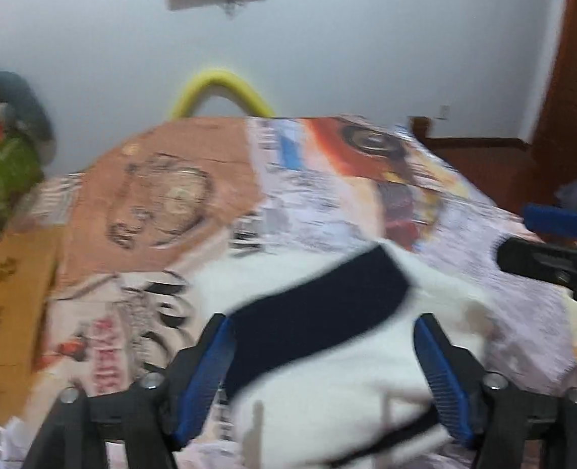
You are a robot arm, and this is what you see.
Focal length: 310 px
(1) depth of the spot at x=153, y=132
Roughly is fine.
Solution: Roughly 2 feet.
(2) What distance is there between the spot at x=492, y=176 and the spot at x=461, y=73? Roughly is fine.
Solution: Roughly 2 feet.
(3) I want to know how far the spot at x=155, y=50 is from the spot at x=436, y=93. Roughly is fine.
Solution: Roughly 5 feet.
